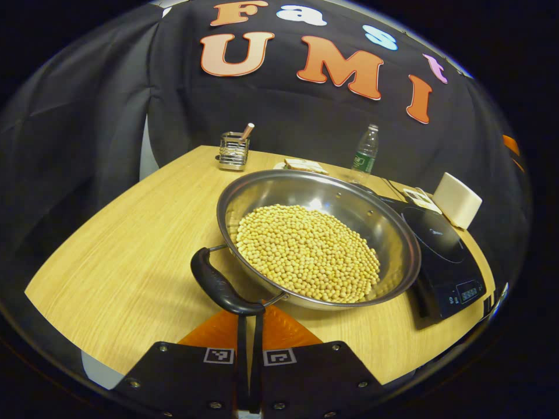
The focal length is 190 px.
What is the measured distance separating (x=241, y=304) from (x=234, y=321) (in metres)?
0.016

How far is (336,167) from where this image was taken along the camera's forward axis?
69.7 cm

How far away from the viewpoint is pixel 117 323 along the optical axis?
0.299 ft

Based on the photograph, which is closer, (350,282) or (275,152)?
(350,282)

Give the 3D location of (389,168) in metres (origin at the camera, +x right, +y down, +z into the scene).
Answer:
(0.505, -0.205, 0.709)

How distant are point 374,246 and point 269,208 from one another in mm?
194

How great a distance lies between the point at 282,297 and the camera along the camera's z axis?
130 mm

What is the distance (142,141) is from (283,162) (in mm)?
605

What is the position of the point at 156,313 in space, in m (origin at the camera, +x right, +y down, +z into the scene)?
(-0.115, 0.118, 0.123)

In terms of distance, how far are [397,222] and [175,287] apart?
340mm

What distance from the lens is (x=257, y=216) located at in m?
0.283

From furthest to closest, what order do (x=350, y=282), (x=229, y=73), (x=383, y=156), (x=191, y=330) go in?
1. (x=383, y=156)
2. (x=229, y=73)
3. (x=350, y=282)
4. (x=191, y=330)

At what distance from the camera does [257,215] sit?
0.286 metres

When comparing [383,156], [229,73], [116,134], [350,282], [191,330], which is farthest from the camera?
[383,156]

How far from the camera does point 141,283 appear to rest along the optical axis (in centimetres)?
14.6

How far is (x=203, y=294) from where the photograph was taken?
162mm

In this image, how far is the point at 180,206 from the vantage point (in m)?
0.292

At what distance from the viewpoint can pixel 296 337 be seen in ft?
0.282

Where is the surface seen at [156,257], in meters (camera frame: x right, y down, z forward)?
(-0.151, 0.069, 0.185)

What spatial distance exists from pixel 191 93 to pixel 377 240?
0.868 metres

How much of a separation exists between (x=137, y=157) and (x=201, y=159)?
1.152ft

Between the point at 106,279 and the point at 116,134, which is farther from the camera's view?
the point at 116,134

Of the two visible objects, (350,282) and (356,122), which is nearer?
(350,282)
